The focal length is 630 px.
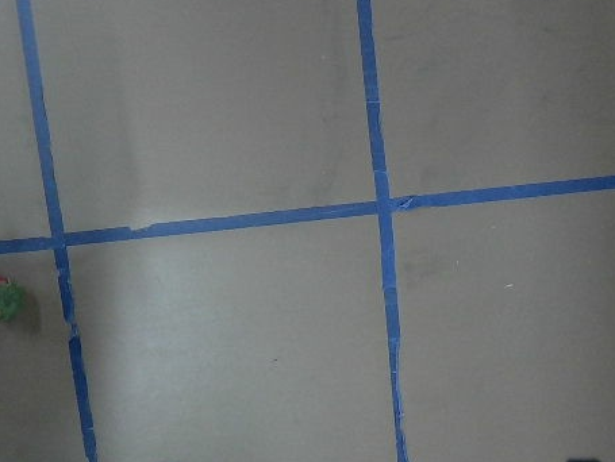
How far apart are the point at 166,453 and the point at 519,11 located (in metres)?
0.42

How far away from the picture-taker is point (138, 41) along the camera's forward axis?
0.46 metres

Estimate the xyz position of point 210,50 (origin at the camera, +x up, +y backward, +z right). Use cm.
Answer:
(13.0, -45.9, -7.0)

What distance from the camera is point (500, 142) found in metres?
0.46

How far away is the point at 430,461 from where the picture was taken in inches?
19.14

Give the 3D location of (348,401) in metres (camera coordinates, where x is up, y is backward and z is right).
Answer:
(-0.133, -0.482, 0.031)

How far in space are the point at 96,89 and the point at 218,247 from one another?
0.14 meters

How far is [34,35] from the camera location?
46.0cm

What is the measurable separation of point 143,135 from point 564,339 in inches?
13.86

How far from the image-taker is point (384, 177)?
46.5 cm

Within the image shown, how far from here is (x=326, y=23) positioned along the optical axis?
455 mm

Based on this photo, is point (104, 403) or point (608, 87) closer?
point (608, 87)

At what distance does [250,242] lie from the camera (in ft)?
1.55

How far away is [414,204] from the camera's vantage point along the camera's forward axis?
1.531 feet

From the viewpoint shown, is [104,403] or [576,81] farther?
[104,403]

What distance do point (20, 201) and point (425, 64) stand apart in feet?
1.03

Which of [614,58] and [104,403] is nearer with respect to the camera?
[614,58]

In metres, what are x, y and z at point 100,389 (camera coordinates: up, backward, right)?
(-0.123, -0.485, -0.160)

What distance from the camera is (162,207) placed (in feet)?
1.54

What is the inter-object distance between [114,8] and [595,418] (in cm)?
47.5

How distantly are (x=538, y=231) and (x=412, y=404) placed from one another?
163mm
